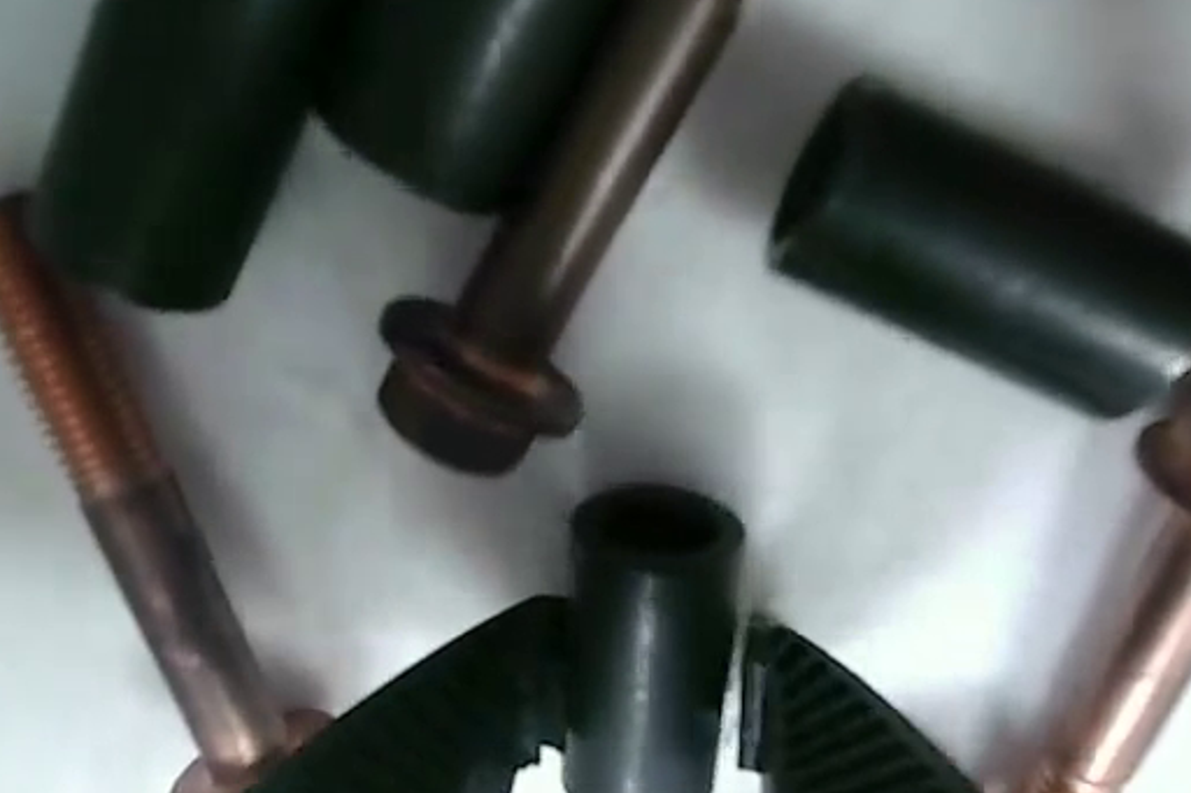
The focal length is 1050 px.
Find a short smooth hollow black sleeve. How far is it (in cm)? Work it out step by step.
Location: (654, 626)
Endpoints: (576, 655), (731, 660)
Size in pixels = sqrt((731 - 576)^2 + (660 - 655)^2) = 155 px
Physical size: about 1.8 cm
Distance from the camera = focal length * physical size / size in pixels = 1050 * 1.8 / 155 = 12.2 cm
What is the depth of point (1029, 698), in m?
0.14
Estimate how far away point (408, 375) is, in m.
0.11
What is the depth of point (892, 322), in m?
0.10
